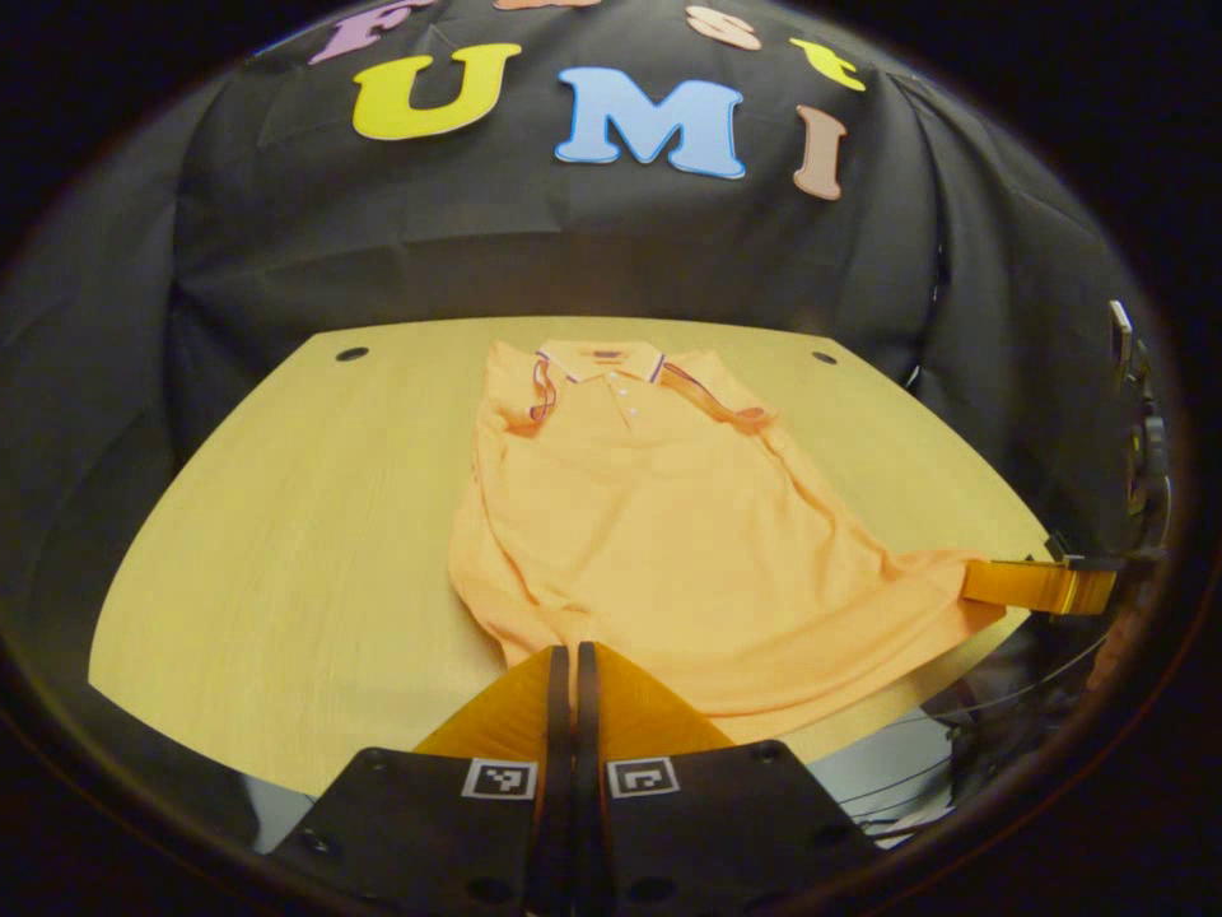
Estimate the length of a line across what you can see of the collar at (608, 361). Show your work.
Real size ≈ 16.5 cm
Edges: (549, 360), (663, 362)
Size in pixels = √((663 − 549)² + (362 − 360)²) = 114 px
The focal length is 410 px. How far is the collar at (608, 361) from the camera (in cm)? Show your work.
Distance from the camera = focal length × real size ÷ size in pixels = 410 × 16.5 ÷ 114 = 59.3 cm
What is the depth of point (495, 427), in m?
0.406
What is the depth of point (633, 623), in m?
0.252
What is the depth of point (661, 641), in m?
0.241
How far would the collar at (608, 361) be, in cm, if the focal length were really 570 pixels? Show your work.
Distance from the camera = focal length × real size ÷ size in pixels = 570 × 16.5 ÷ 114 = 82.5 cm
